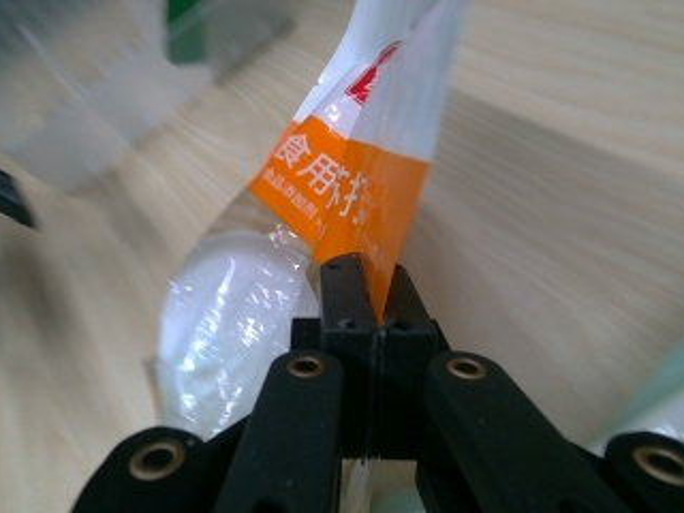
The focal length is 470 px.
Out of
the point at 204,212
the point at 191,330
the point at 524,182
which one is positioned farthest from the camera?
the point at 204,212

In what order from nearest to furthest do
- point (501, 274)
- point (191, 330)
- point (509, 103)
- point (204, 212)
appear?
point (191, 330)
point (501, 274)
point (509, 103)
point (204, 212)

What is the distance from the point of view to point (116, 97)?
282 mm

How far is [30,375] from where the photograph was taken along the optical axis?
0.232 m

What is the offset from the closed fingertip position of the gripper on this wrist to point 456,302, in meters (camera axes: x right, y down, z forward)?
(0.043, 0.012, 0.074)

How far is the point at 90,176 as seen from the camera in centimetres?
30.6

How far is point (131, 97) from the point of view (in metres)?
0.288

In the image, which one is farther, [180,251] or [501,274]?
[180,251]

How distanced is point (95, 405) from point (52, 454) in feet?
0.089

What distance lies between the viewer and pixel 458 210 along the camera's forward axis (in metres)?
0.210

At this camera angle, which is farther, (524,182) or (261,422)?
(524,182)

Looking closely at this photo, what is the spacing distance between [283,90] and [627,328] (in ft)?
0.769

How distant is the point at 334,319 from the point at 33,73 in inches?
15.81

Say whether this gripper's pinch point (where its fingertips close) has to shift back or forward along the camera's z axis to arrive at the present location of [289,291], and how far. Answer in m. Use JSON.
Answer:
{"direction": "forward", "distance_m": 0.020}

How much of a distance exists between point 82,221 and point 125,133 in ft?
0.214

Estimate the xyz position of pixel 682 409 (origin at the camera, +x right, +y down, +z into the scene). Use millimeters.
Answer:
(102, 46, 146)

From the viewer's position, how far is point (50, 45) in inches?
13.88

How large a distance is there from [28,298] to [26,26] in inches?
8.66

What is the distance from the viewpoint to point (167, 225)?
264 millimetres

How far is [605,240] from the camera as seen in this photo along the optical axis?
0.183 m

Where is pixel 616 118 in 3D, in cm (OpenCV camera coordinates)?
(12.0, -6.1, 21.2)

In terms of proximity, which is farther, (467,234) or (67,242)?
(67,242)

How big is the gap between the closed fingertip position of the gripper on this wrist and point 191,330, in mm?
66

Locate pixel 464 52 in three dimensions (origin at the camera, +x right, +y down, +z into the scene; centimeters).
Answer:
(6.9, -11.6, 26.8)

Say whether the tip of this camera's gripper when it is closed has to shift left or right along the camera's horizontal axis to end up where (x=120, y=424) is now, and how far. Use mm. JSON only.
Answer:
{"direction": "left", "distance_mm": 100}

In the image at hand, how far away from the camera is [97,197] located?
0.301m

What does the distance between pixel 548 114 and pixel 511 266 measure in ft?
0.278
